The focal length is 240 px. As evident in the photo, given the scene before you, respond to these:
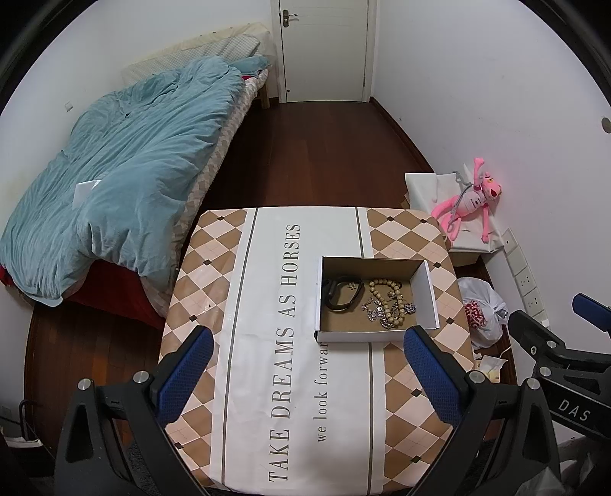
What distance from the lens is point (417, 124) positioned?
1.246 m

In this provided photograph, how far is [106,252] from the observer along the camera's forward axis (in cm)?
34.5

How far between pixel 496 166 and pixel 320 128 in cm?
135.0

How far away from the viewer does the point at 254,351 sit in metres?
0.348

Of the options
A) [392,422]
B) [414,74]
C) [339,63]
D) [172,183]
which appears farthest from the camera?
[339,63]

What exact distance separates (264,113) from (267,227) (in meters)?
1.915

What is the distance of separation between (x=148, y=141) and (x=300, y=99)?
1.922 m

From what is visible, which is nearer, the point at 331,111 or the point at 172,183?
the point at 172,183

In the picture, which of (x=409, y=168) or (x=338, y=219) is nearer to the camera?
(x=338, y=219)

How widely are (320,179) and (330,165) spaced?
16.1cm

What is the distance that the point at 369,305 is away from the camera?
38.7 cm

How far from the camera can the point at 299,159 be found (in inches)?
54.13

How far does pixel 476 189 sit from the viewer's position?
727 mm

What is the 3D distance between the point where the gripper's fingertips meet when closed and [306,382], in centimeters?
24.3

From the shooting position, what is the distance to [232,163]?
1.376 metres

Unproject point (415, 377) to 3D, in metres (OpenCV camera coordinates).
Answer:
(0.173, 0.190, 0.314)

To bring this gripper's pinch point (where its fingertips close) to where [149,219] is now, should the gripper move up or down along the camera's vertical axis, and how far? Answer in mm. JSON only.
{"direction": "up", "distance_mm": 115}

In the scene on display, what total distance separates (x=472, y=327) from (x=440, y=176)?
26.89 inches

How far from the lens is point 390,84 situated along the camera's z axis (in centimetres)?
146.2

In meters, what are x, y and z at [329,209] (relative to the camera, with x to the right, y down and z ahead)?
(0.048, -0.112, 0.512)

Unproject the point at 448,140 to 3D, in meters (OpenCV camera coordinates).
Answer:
(0.745, -0.631, 0.957)

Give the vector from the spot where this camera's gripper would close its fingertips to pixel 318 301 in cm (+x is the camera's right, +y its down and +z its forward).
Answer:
(1.5, 2.3, 19.0)

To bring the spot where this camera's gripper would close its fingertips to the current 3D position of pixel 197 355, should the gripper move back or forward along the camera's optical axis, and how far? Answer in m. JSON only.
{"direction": "back", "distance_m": 0.040}

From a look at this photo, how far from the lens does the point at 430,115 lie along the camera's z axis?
105.3cm

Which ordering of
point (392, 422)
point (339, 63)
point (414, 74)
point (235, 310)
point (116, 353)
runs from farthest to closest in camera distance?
point (339, 63)
point (414, 74)
point (116, 353)
point (235, 310)
point (392, 422)

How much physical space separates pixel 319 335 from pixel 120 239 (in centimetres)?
41.4

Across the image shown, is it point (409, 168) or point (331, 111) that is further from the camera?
point (331, 111)
